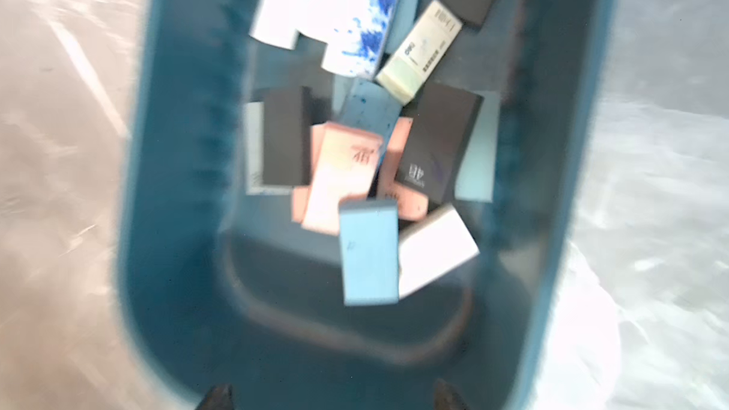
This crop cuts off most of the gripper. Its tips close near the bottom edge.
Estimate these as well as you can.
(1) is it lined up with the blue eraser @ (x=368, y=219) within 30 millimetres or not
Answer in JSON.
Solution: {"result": true}
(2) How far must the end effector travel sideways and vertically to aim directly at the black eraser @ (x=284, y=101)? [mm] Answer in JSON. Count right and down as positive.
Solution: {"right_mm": -25, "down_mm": -33}
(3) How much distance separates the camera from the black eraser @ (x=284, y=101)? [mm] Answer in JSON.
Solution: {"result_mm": 190}
